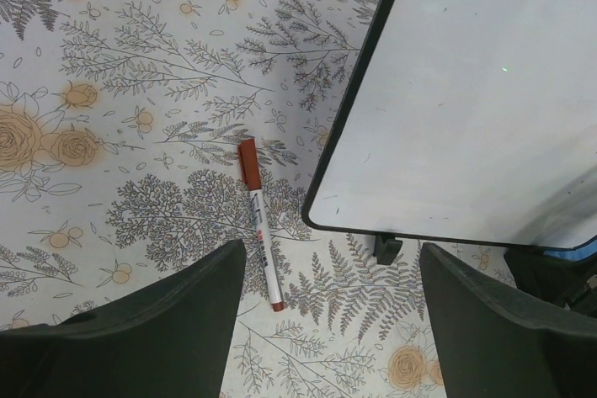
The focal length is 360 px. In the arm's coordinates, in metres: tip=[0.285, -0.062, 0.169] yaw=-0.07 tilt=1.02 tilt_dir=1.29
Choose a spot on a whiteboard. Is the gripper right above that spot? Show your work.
Whiteboard: pixel (514, 132)
Where the gripper would land: (273, 245)
Error right in the image ≈ 0.135 m
Error up in the image ≈ 0.075 m
Image right, in the arm's axes = (cos(yaw), sin(yaw)) = (cos(-0.07), sin(-0.07)) = (0.998, -0.070)
Image up, in the arm's axes = (-sin(yaw), cos(yaw)) = (0.070, 0.998)
Move = error right × image right + error up × image up = 0.135 × (0.998, -0.070) + 0.075 × (0.070, 0.998) = (0.140, 0.065) m
New position = tip + move = (0.285, -0.062) + (0.140, 0.065) = (0.425, 0.003) m
Distance to move = √(0.140² + 0.065²) = 0.154 m
Lined up (within 0.02 m)? 0.154 ≥ 0.02, so no
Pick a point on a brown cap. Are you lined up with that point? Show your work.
Brown cap: pixel (247, 148)
Where the gripper would land: (273, 245)
Error right in the image ≈ -0.024 m
Error up in the image ≈ 0.077 m
Image right, in the arm's axes = (cos(yaw), sin(yaw)) = (cos(-0.07), sin(-0.07)) = (0.998, -0.070)
Image up, in the arm's axes = (-sin(yaw), cos(yaw)) = (0.070, 0.998)
Move = error right × image right + error up × image up = -0.024 × (0.998, -0.070) + 0.077 × (0.070, 0.998) = (-0.019, 0.079) m
New position = tip + move = (0.285, -0.062) + (-0.019, 0.079) = (0.266, 0.017) m
Distance to move = √((-0.019)² + 0.079²) = 0.081 m
Lined up (within 0.02 m)? 0.081 ≥ 0.02, so no
